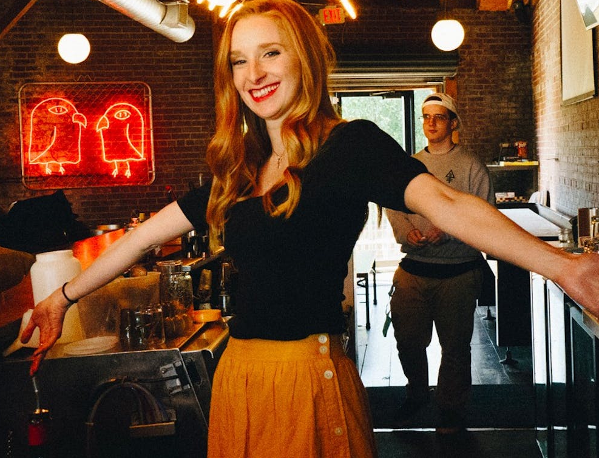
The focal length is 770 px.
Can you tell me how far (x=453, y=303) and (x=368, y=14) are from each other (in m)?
6.18

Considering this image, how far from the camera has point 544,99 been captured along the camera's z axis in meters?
8.52

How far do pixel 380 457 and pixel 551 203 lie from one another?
5.17 metres

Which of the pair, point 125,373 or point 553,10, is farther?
point 553,10

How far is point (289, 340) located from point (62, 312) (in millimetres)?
659

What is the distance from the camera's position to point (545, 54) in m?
8.33

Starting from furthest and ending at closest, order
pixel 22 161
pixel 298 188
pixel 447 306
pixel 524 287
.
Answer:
1. pixel 22 161
2. pixel 524 287
3. pixel 447 306
4. pixel 298 188

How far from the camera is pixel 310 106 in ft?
5.30

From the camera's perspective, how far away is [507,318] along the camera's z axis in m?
5.77

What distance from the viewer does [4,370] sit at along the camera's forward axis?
2.24 metres

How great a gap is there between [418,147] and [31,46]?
510 cm

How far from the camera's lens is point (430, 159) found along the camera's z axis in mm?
4362

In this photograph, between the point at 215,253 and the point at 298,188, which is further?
the point at 215,253

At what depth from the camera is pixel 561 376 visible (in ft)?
10.4

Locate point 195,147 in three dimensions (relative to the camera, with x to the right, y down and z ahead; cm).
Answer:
(-126, -99, 934)

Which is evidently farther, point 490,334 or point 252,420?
point 490,334

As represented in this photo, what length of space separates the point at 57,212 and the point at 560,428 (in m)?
4.02

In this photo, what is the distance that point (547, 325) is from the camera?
337cm

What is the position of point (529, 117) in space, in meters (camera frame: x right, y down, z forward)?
(2.86, -1.38, 9.51)

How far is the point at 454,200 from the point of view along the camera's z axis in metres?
1.28

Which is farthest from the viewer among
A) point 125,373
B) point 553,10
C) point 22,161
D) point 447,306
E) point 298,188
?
point 22,161

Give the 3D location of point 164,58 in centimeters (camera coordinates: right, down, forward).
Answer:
(-161, -204, 919)

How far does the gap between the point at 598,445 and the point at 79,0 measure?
27.2 ft
